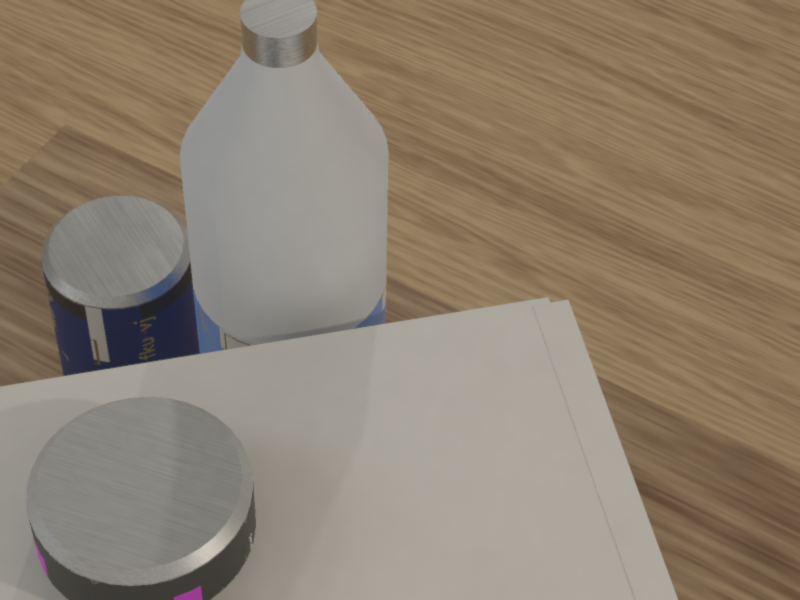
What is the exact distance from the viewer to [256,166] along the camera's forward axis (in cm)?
76.2

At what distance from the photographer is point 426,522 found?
0.741 metres

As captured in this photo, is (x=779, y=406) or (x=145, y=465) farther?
(x=779, y=406)

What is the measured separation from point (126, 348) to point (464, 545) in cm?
26.3

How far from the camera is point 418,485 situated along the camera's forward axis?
75.2 cm

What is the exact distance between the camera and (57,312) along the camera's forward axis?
931 millimetres

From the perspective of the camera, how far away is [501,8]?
2119 millimetres

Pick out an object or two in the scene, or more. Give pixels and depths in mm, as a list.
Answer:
- can [142,503]: 702 mm

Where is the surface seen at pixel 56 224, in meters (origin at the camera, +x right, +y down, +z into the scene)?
(-0.170, -0.037, 0.937)

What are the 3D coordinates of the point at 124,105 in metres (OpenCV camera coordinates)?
(-0.293, -0.207, 2.009)

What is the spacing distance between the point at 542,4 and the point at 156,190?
3.609 ft

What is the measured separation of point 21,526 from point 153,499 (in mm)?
66

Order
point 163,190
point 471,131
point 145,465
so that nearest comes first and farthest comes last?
point 145,465, point 163,190, point 471,131

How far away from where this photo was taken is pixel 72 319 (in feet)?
3.027

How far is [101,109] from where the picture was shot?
200.5 cm

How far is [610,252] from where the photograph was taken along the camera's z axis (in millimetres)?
1888

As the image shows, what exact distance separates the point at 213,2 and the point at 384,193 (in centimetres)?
136.0

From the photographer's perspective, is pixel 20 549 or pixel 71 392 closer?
pixel 20 549
